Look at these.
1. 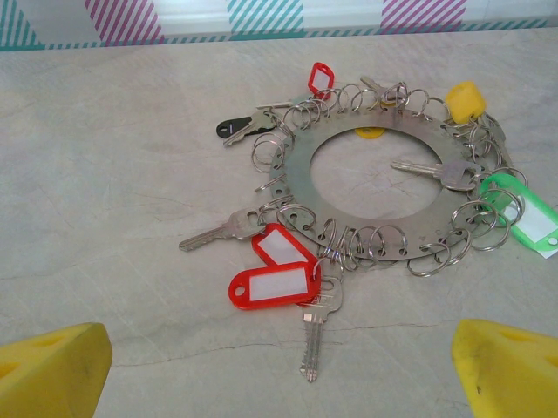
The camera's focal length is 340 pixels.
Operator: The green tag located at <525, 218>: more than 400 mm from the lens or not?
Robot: no
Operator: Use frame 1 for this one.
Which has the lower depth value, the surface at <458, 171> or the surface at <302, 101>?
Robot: the surface at <458, 171>
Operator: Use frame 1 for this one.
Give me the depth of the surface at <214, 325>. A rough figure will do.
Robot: roughly 172 mm
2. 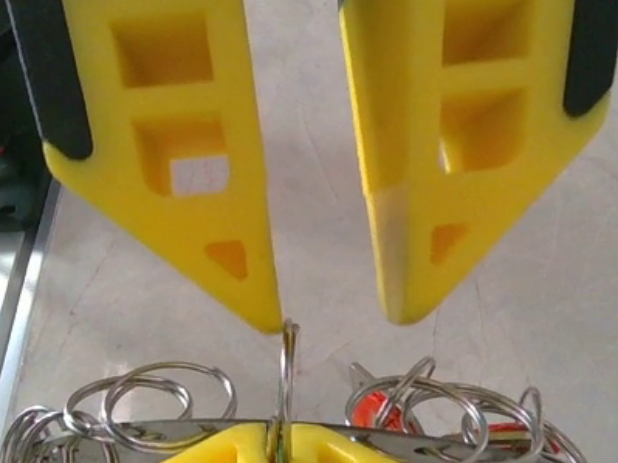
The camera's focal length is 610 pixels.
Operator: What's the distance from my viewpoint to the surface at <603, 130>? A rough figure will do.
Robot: roughly 388 mm
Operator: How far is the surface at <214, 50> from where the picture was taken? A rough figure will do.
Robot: roughly 70 mm
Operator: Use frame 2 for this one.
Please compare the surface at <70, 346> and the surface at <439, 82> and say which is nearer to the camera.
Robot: the surface at <439, 82>
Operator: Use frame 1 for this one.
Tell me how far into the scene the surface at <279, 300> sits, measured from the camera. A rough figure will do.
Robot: roughly 172 mm
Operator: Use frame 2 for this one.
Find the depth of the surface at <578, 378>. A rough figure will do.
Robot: roughly 300 mm
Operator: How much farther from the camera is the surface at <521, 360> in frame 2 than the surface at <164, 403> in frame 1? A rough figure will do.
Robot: 156 mm
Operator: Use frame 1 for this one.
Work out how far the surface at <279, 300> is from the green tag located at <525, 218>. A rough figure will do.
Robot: roughly 139 mm
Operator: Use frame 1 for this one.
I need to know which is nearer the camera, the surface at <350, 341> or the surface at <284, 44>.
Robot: the surface at <350, 341>
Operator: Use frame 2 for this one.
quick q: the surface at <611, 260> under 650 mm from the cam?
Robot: yes
